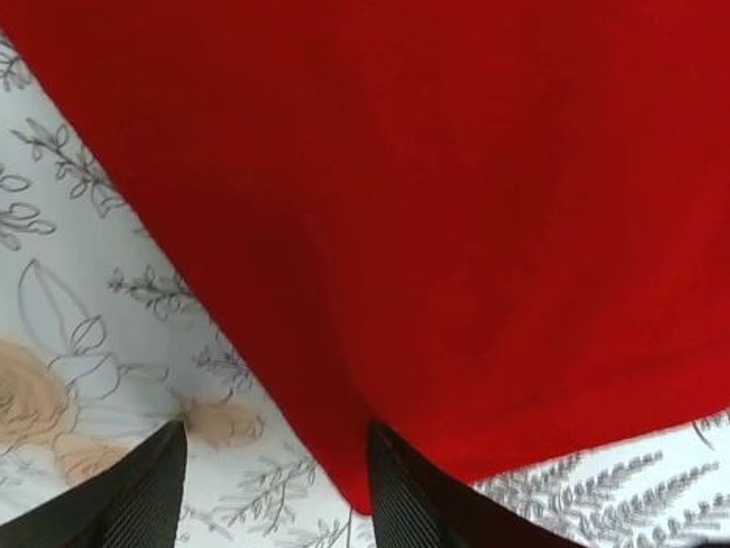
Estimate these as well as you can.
**Question:** How far is the red cloth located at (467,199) laterally from where the fingertips are?
**Answer:** 1.4 inches to the right, more or less.

**Question:** what's the forward distance to the red cloth from the fingertips along the gripper's pointing direction
**Answer:** 0.3 inches in the pointing direction.

